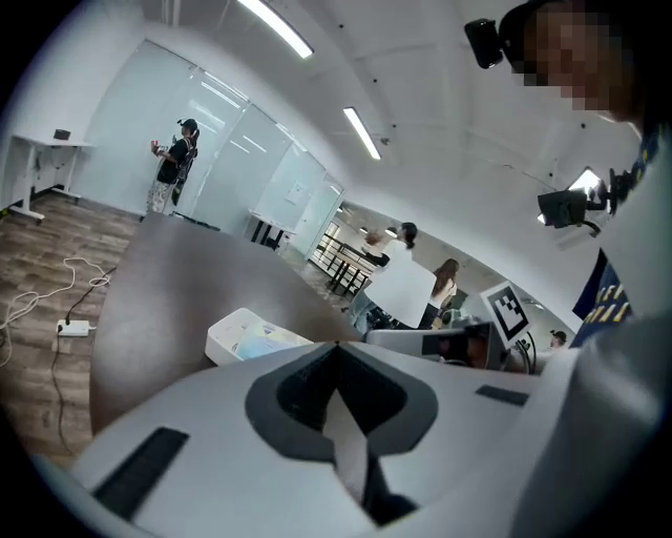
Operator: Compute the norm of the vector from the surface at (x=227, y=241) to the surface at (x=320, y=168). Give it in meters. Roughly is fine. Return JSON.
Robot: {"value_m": 3.27}
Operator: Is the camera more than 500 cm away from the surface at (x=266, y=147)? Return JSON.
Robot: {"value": false}
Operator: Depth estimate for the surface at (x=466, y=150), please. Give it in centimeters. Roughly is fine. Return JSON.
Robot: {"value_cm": 196}
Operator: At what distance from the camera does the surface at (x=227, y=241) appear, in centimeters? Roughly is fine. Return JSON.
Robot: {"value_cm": 76}
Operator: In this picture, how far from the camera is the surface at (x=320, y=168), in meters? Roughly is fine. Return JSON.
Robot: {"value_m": 3.28}
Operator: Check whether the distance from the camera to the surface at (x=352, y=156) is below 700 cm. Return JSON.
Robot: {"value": true}
